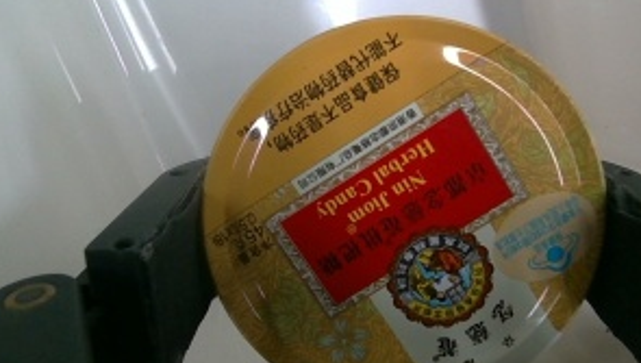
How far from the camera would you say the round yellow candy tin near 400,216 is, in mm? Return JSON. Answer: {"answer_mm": 81}
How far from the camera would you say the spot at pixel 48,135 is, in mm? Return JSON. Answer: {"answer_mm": 169}
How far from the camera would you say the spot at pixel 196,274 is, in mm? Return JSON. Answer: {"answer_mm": 84}
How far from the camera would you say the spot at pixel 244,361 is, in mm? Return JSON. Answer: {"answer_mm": 201}
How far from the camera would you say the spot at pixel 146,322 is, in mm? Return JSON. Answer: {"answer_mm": 70}
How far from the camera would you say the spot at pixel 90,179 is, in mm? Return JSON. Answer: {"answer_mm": 175}
